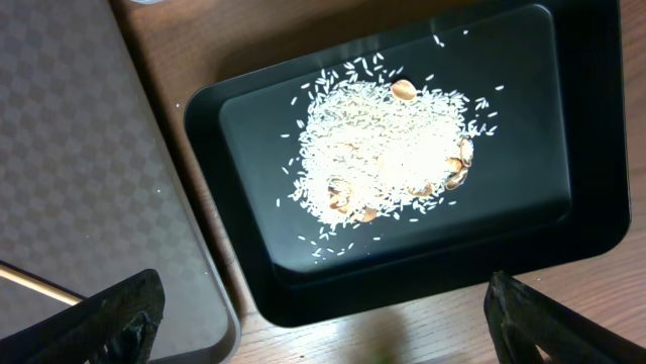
Tell me whether the black tray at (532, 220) is left or right of the end effector.
right

How far forward must the end effector still travel before its fingertips come level with the black tray (millimeters)? Leave out the unit.
155

